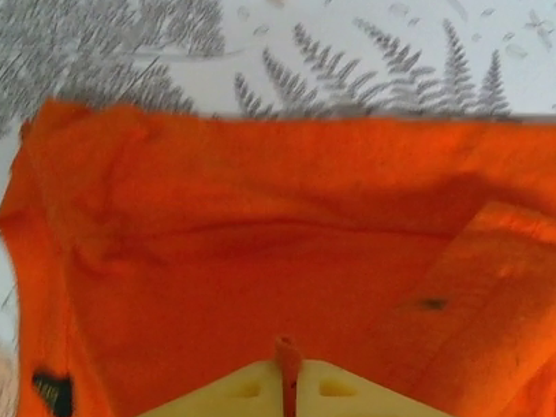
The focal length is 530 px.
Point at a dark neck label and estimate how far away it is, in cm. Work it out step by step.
Location: (52, 393)
Endpoints: (38, 395), (73, 395)
Size in the image = 73 − 38 = 35 px
True size ≈ 1.4 cm
Depth = focal length × true size / size in the image = 530 × 1.4 / 35 = 21.2 cm
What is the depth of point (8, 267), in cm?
22.2
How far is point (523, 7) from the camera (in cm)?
26.0
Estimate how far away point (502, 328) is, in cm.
20.2
